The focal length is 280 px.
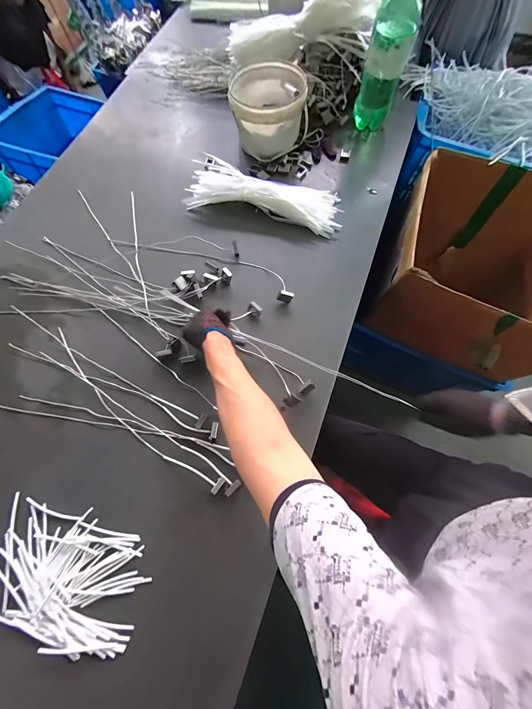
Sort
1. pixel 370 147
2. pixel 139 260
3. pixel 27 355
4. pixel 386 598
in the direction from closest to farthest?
pixel 386 598 < pixel 27 355 < pixel 139 260 < pixel 370 147

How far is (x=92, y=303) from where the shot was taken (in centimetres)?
67.9

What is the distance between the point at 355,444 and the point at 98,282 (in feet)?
2.345

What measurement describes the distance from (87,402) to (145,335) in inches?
7.20

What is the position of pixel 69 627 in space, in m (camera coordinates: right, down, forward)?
(-0.323, 0.449, 0.459)

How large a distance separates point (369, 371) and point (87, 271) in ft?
3.081

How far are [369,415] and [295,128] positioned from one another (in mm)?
1078

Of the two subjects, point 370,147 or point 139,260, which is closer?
point 139,260

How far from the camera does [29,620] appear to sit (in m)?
0.463

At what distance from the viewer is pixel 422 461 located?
0.533 m

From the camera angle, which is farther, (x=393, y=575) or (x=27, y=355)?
(x=27, y=355)

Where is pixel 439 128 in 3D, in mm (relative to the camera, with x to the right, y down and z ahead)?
(582, -761, 940)

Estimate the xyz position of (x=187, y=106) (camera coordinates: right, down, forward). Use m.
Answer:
(-0.276, -0.871, 0.984)

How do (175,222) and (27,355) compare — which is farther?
(175,222)

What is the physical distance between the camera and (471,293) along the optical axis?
1179mm

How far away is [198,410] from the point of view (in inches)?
22.48

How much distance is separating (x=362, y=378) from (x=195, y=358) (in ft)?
2.216

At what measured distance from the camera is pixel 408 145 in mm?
951

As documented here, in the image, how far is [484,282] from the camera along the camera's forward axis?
3.667 feet

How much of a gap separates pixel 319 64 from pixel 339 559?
126.5 centimetres

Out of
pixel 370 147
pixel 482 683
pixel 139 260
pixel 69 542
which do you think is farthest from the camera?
pixel 370 147

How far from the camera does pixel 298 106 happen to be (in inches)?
28.88

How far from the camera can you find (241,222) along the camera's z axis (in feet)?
2.485
